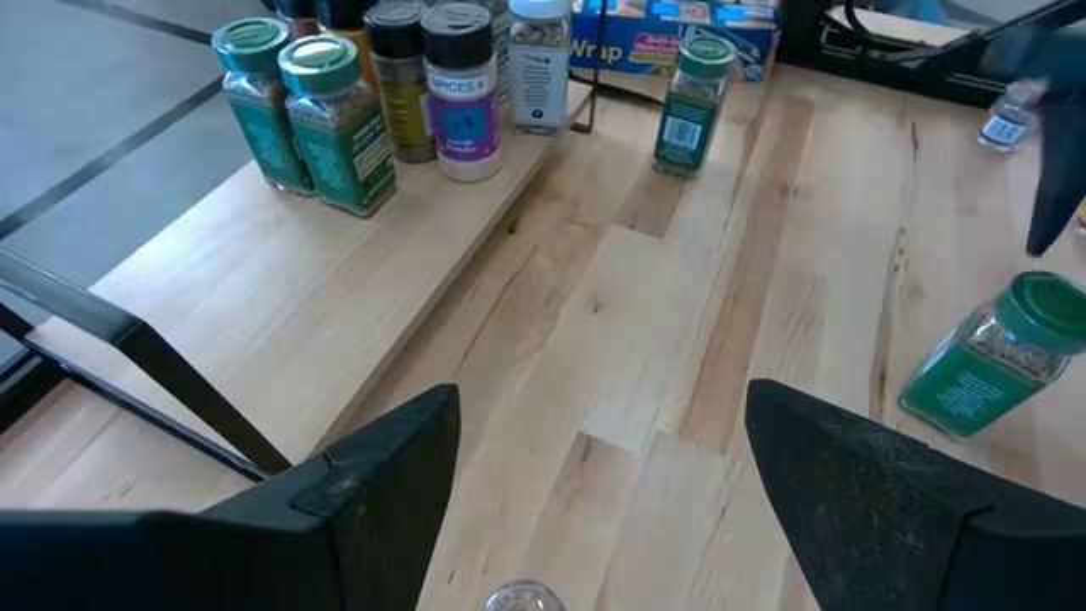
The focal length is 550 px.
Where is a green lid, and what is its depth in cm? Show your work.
Position in the image: (318, 58)
Opposite edges: (281, 70), (357, 58)
Size in the image = √((357 − 281)² + (70 − 58)²) = 77 px
Physical size ≈ 4.2 cm
Distance = focal length × physical size ÷ size in the image = 550 × 4.2 ÷ 77 = 30.0 cm
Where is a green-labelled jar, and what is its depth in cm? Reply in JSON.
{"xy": [1005, 355], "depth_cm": 28.4}
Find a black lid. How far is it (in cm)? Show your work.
Position in the image: (459, 33)
Opposite edges: (425, 35), (492, 35)
Size in the image = 492 − 425 = 67 px
Physical size ≈ 4.1 cm
Distance = focal length × physical size ÷ size in the image = 550 × 4.1 ÷ 67 = 33.7 cm
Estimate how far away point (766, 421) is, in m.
0.10
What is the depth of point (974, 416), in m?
0.32
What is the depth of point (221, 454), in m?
0.31
